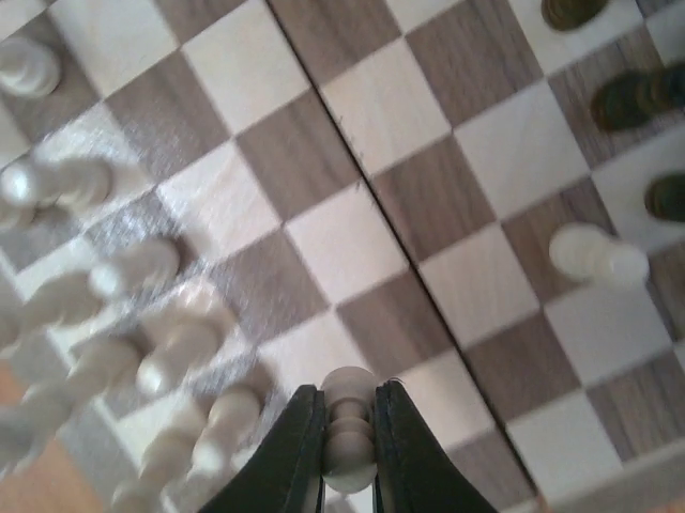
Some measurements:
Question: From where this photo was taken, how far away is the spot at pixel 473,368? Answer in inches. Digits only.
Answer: 5.3

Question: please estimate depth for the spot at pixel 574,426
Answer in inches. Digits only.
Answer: 5.3

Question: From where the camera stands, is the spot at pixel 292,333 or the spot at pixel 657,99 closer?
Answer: spot at pixel 657,99

